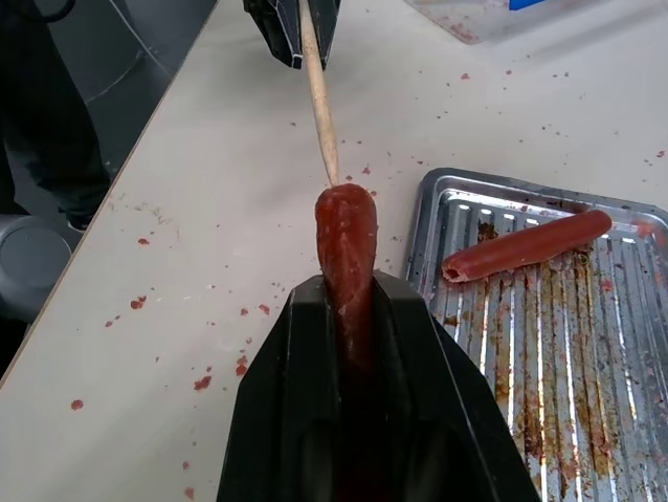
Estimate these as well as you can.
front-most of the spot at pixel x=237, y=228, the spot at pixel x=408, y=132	spot at pixel x=237, y=228
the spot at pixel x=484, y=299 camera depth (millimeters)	201
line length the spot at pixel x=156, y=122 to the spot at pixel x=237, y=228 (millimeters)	106
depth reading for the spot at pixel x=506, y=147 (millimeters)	264
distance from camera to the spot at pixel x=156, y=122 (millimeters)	266
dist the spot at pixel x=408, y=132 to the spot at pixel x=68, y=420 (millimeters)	237
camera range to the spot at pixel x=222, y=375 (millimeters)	178
